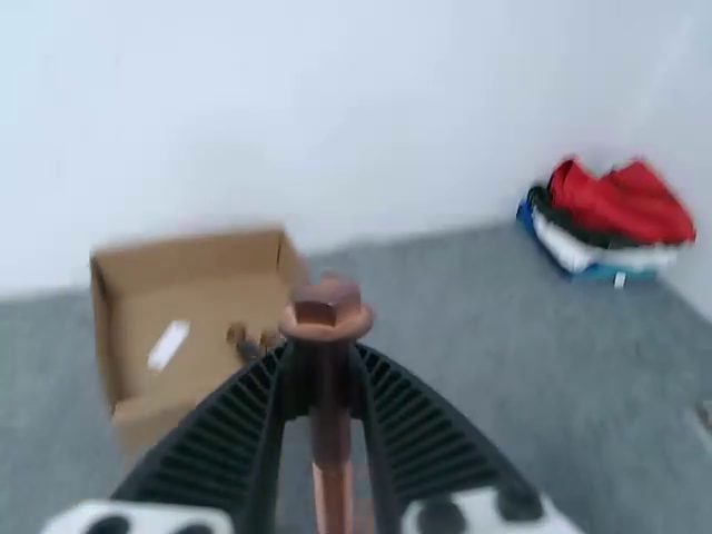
How far is the copper bolt at column 324, row 314 to point column 603, row 162 (centimeters)? Digits only.
75.0
Distance of the copper bolt at column 324, row 314 from the lens (centimeters)? Digits only.
11.7
For this image, determine the depth of point column 603, row 162. I need it in centimeters. Digits only.
74.5
Point column 136, row 385 is how far from the camera (centimeters)? Digits only.
44.6
Point column 309, row 256 nearer to the lens than point column 629, row 517?
No.
Between point column 309, row 256 and point column 86, row 295, how far is it (centimeters)? Digits only.
24.4
